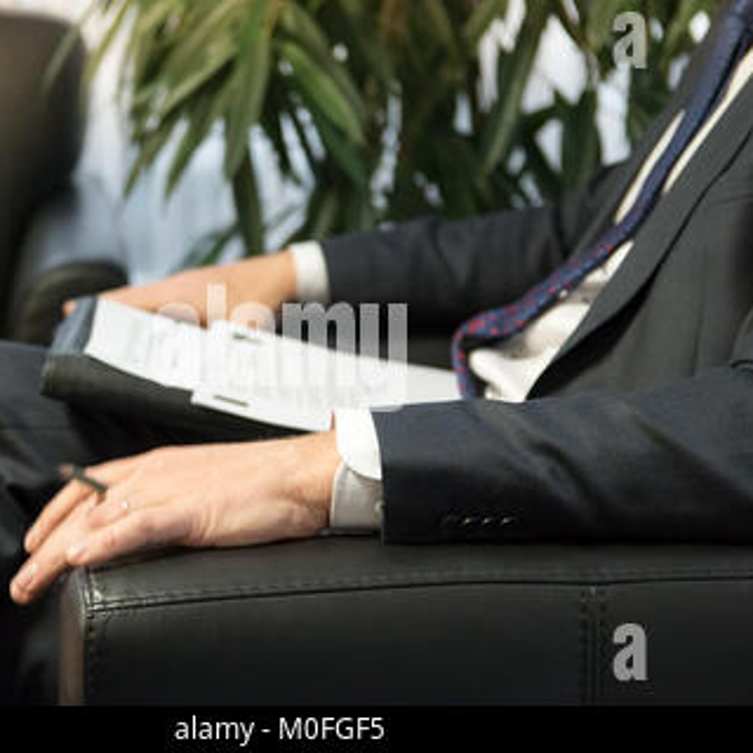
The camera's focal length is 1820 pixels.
(1) Can you tell how far the white shirt cuff at pixel (356, 474) is from the camera? Report lengths in m. Reply in plain English.
Solution: The white shirt cuff at pixel (356, 474) sits about 1.060 m away.
